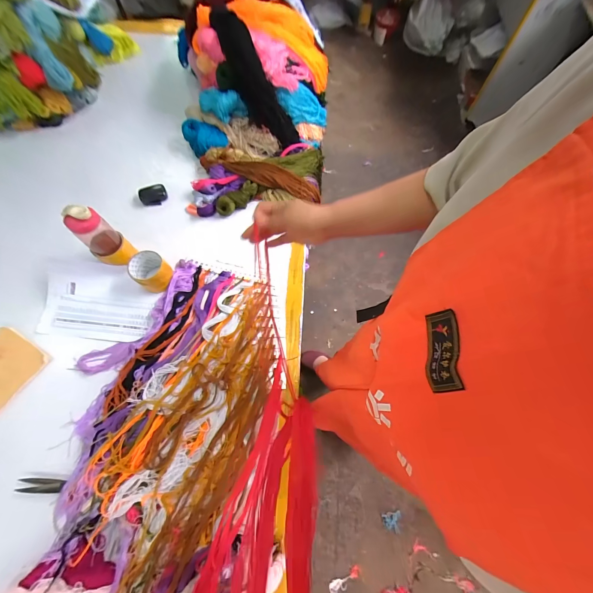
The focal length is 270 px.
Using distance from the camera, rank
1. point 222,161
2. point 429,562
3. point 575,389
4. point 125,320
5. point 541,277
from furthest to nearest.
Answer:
point 429,562, point 222,161, point 125,320, point 541,277, point 575,389

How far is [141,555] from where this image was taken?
468mm

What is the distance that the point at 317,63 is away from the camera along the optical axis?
0.93m

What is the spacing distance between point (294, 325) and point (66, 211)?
1.849ft

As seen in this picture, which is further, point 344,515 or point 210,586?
point 344,515

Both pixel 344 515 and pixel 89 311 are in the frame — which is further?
pixel 344 515

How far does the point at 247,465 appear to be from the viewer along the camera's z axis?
57.4 centimetres

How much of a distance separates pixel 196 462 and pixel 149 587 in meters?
0.18

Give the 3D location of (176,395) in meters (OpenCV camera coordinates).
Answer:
(-0.247, 0.203, 0.564)

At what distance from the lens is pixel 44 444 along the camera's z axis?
1.928 ft

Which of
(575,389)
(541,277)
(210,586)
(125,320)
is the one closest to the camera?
(575,389)

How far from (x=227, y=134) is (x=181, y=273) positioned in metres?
0.50

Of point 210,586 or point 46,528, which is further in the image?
point 46,528

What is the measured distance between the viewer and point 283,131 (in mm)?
932

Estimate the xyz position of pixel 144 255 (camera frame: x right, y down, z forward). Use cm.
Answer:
(-38.5, -10.3, 69.5)

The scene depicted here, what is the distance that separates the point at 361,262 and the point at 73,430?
1278mm

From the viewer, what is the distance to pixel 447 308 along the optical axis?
0.21 meters

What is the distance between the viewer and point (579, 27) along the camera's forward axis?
5.538 feet

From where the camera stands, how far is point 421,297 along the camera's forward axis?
0.24 meters

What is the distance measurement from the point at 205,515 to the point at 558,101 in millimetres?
726

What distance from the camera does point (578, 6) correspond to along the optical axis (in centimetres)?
161.0

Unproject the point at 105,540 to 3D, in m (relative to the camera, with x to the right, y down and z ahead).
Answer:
(-0.364, 0.466, 0.523)

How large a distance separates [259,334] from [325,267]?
82.8 cm
